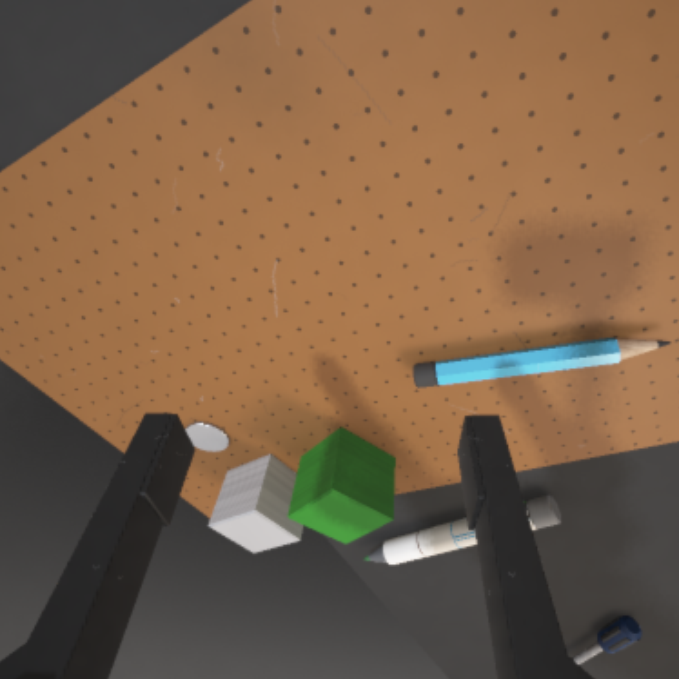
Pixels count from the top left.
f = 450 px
Which is more close to camera, the pencil located at (531, 360) or the cube located at (344, 487)? Tell me briefly.
Answer: The pencil, I think.
Estimate the true distance between the coin located at (207, 436) and pixel (563, 215). A rough figure will do. Tell me briefly.
Answer: I get 20cm.
From where this photo was taken, how far away is the coin located at (207, 436)? A rough figure will do. Tell me briefly.
Answer: 24cm, roughly.
What depth would a depth sensor at the camera report for the marker located at (456, 534)? A rough figure will do. Tell me briefly.
Answer: The camera is 26cm from the marker located at (456, 534).
Which object lies further away from the lens, pixel (296, 302) or the screwdriver located at (612, 638)? Tell me briefly.
Answer: That would be the screwdriver located at (612, 638).
Is pixel (541, 78) in excess of 5cm from the lens? Reply YES or NO.
Answer: YES
Tell me which of pixel (405, 9) and pixel (454, 349) sits nearer to the lens. Tell me briefly.
Answer: Pixel (405, 9) is closest.
